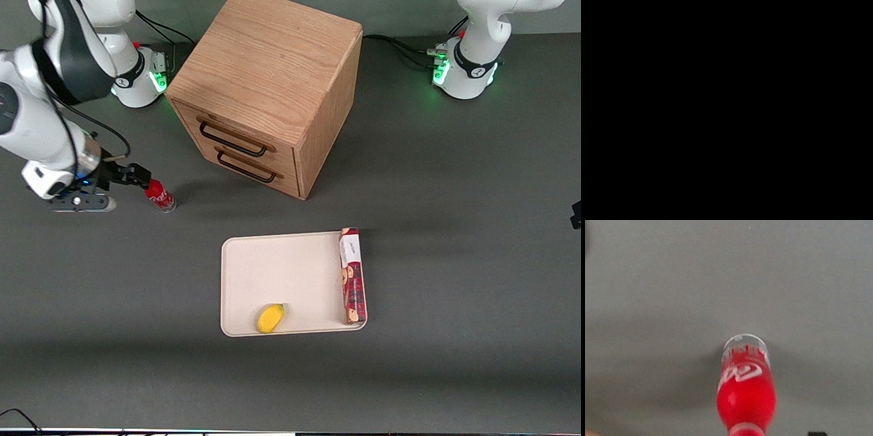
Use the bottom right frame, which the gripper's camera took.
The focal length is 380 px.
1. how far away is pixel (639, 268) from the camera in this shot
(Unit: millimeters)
about 393 mm
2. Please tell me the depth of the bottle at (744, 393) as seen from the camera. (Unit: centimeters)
about 30.5 cm
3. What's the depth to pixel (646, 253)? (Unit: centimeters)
about 38.9 cm
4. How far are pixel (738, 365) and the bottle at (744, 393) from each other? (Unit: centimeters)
about 4.3 cm
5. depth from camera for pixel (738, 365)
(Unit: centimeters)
about 34.4 cm
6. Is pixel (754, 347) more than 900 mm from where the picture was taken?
nope
